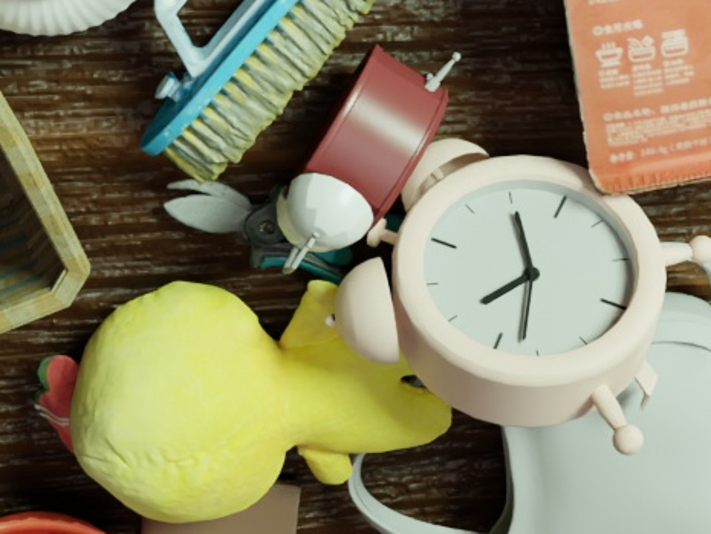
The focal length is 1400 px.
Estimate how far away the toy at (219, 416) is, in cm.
71.5
